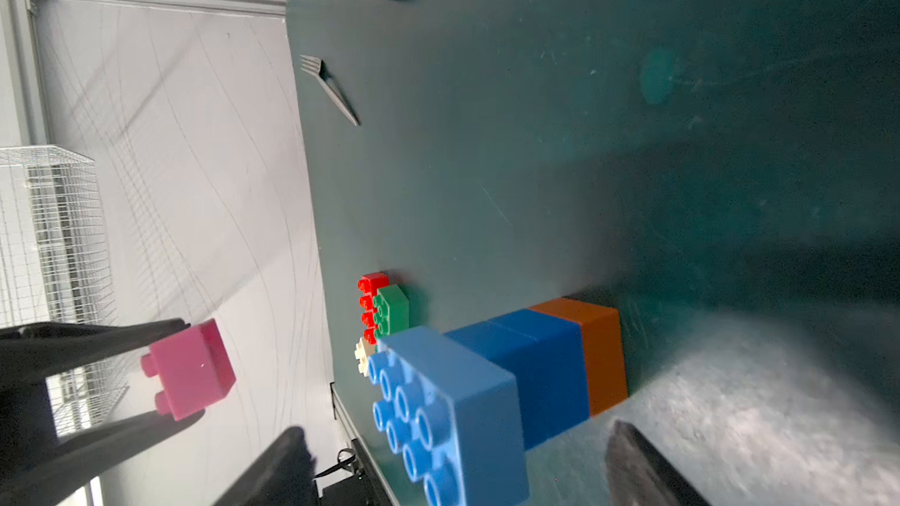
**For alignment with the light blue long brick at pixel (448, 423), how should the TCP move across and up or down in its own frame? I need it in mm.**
right by 1 millimeter, then up by 7 millimeters

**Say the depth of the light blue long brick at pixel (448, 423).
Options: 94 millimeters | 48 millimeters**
94 millimeters

